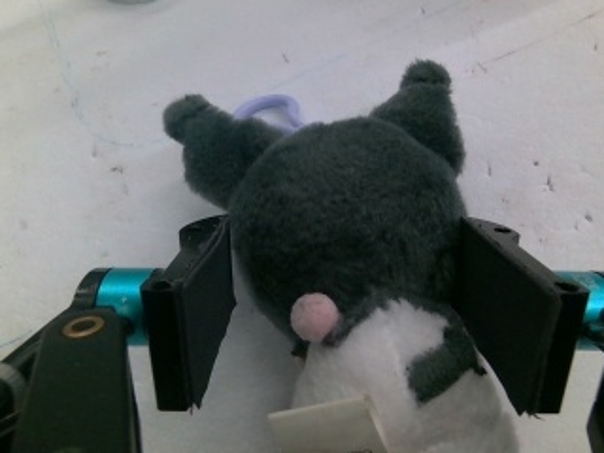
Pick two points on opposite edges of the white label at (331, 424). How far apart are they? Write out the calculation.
Real size ≈ 1.8 cm
Endpoints: (270, 424), (378, 424)
Apparent size = 378 − 270 = 108 px
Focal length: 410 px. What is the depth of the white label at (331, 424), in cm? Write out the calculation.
Depth = focal length × real size / apparent size = 410 × 1.8 / 108 = 6.8 cm
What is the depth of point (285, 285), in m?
0.095
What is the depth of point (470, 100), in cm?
15.9
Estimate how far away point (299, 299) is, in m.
0.092
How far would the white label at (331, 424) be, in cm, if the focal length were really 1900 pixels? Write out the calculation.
Depth = focal length × real size / apparent size = 1900 × 1.8 / 108 = 31.7 cm
